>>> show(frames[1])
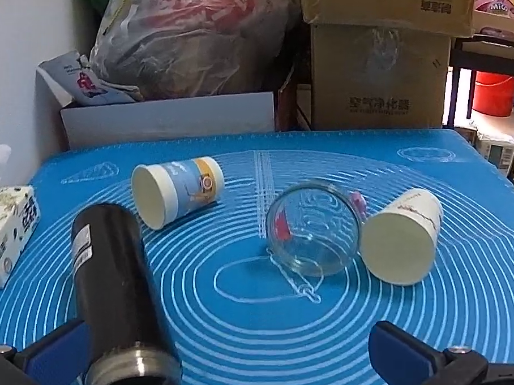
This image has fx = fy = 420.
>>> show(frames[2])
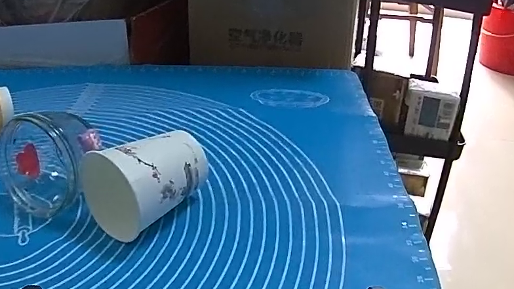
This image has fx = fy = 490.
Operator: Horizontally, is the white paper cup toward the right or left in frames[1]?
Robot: left
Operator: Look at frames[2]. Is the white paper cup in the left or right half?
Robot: left
